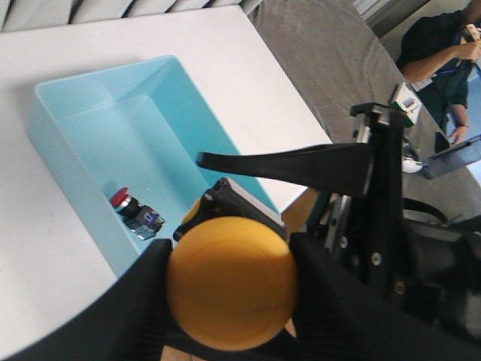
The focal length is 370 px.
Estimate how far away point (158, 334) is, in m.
0.10
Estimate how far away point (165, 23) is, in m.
0.77
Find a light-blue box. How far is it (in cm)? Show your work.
Pixel: (129, 125)
Endpoints: (63, 189), (203, 99)
Apparent size = sqrt((203 - 63)**2 + (189 - 99)**2) = 166 px
True size ~ 24.9 cm
Distance = focal length * true size / apparent size = 370 * 24.9 / 166 = 55.5 cm
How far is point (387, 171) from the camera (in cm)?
16.8
